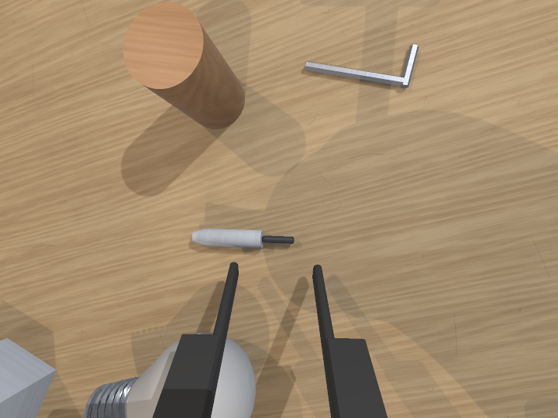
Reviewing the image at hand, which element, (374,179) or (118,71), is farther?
(118,71)

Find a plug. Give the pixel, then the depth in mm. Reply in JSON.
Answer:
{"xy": [236, 238], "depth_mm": 163}

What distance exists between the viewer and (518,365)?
0.487ft

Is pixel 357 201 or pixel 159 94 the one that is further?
pixel 357 201

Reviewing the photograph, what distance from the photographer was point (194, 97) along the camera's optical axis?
0.429 ft

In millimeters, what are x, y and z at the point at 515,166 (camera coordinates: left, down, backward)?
(-122, -22, -149)

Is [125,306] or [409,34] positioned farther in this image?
[125,306]

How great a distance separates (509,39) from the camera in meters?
0.150

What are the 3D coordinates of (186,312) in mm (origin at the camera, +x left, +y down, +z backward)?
(57, 63, -178)

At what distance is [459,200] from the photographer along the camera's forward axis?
154 millimetres

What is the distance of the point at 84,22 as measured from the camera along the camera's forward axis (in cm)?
19.1

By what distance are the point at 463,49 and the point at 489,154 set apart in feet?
0.188

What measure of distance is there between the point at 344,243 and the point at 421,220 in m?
0.042

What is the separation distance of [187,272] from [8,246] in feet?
0.431

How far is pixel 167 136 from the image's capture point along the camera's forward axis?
18.1 cm

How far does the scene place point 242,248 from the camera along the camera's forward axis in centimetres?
17.3

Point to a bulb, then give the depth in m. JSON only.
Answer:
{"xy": [151, 383], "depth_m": 0.132}

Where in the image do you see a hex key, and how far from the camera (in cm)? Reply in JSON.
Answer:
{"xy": [371, 75], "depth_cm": 15.7}

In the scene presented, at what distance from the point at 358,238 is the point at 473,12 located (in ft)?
0.437

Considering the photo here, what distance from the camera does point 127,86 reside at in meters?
0.186

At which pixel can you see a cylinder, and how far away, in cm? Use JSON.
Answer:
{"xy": [183, 65], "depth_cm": 11.6}
